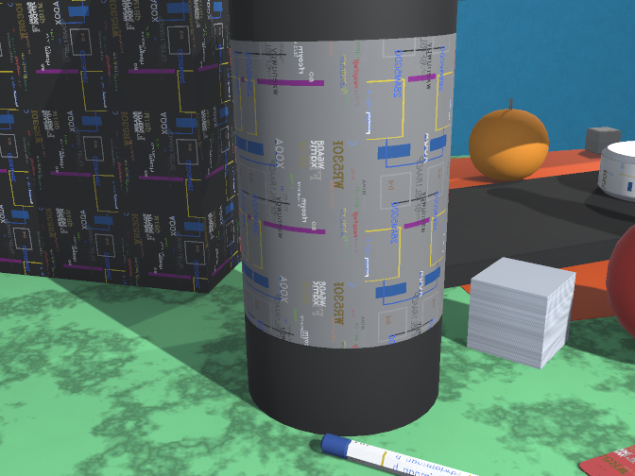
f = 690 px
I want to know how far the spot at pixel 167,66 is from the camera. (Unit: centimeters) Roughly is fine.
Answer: 38 centimetres
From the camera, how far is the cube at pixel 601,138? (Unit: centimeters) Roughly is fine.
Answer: 77 centimetres
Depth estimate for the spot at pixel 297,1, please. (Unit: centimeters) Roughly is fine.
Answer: 23 centimetres
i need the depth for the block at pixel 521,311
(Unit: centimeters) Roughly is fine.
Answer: 33 centimetres
